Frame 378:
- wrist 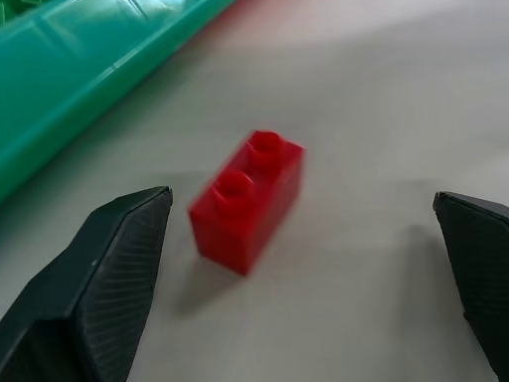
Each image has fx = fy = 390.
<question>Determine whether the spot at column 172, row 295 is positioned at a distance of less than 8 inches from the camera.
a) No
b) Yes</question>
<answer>b</answer>
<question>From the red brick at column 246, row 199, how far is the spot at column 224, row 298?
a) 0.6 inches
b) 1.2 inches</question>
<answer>b</answer>
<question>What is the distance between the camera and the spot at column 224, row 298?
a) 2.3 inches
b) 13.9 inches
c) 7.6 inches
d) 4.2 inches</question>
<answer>d</answer>
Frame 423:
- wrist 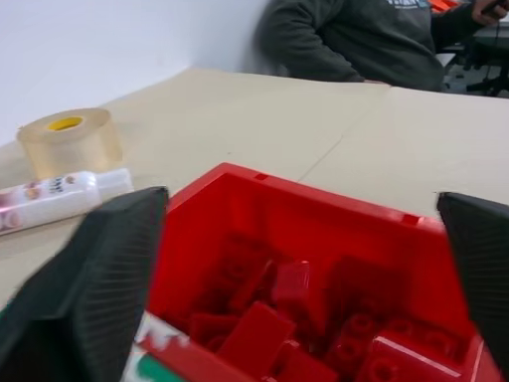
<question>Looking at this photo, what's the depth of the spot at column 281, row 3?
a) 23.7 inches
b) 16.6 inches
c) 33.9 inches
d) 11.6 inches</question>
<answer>c</answer>
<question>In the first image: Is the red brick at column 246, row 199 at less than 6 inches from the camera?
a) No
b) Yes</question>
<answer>b</answer>
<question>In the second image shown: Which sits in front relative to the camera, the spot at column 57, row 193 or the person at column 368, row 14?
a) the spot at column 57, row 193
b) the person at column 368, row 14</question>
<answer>a</answer>
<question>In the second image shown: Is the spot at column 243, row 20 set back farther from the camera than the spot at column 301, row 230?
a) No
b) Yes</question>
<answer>b</answer>
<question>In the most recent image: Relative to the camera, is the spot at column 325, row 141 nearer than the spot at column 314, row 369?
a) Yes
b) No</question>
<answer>b</answer>
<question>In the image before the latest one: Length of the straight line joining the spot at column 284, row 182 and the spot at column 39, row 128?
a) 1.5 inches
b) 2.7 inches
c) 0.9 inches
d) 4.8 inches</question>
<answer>b</answer>
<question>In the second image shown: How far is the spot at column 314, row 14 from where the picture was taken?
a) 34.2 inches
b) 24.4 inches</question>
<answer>a</answer>
